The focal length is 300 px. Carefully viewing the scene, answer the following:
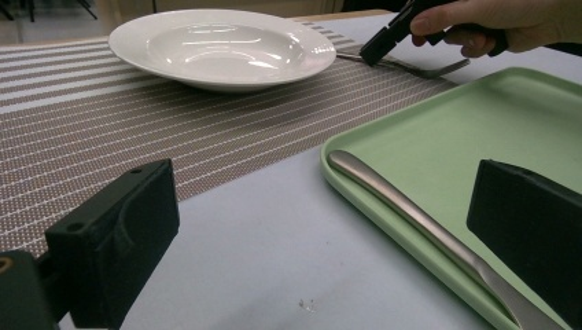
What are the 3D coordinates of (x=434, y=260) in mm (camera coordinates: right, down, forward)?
(70, 47, 146)

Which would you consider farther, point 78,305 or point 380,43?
point 380,43

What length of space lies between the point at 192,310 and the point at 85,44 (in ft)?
1.129

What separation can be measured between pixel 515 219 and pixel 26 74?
0.368m

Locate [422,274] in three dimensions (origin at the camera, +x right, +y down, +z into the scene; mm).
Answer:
(68, 56, 153)

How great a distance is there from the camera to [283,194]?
0.613 feet

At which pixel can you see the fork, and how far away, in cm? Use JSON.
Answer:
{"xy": [428, 73], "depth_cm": 37.0}

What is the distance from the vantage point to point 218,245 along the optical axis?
0.154 meters

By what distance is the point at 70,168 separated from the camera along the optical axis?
183mm

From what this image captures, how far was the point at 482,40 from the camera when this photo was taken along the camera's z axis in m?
0.309

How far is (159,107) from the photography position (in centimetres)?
24.6

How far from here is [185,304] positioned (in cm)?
13.0

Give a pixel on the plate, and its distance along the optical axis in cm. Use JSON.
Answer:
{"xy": [221, 46], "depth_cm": 34.3}

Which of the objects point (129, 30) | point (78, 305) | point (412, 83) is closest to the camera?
point (78, 305)

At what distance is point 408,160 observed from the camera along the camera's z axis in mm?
222

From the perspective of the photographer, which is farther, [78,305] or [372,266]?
[372,266]

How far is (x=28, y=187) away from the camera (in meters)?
0.169

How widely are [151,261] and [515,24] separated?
360 mm

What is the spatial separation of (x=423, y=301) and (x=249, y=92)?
0.218m
